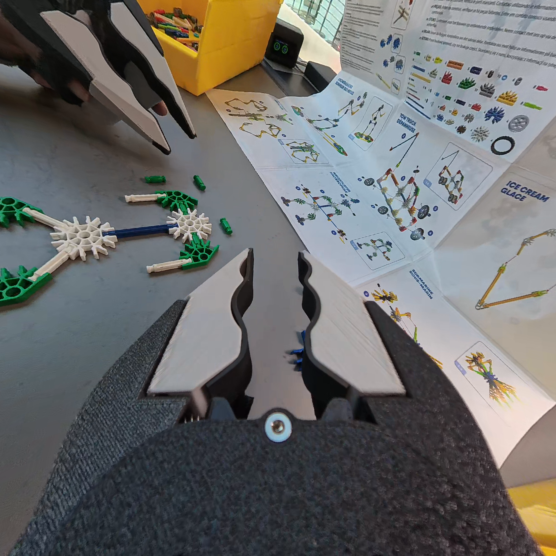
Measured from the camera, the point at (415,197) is 12.7 in away.
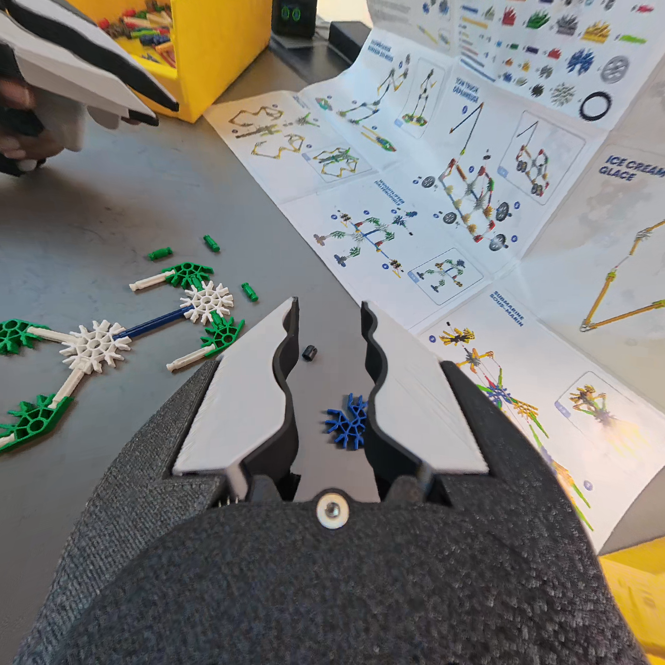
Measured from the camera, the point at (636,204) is 7.9 in away.
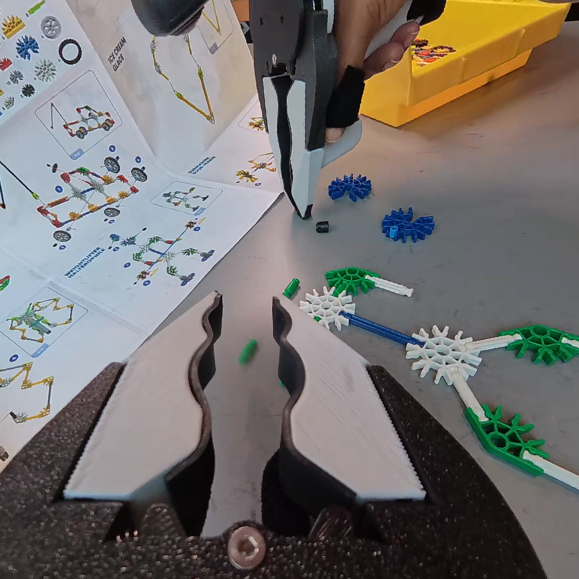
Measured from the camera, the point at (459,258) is 10.3 in away.
